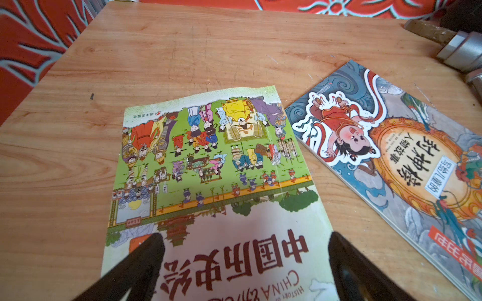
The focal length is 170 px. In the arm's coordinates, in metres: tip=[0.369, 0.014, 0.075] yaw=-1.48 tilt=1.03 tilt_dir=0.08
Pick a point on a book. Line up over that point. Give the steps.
Book: at (208, 161)
Going straight down, the gripper lands at: (242, 248)
Gap right in the picture ≈ -0.035 m
Gap up in the picture ≈ 0.072 m
Picture right, in the arm's axes = (cos(yaw), sin(yaw)) = (cos(-1.48), sin(-1.48)) = (0.091, -0.996)
Picture up, in the arm's axes = (-sin(yaw), cos(yaw)) = (0.996, 0.091)
Move = gap right × picture right + gap up × picture up = -0.035 × (0.091, -0.996) + 0.072 × (0.996, 0.091) = (0.069, 0.041) m
Goal = tip + move = (0.369, 0.014) + (0.069, 0.041) = (0.438, 0.055) m
Distance to move = √(0.069² + 0.041²) = 0.080 m
Lined up before the move (within 0.02 m)? 0.080 ≥ 0.02, so no
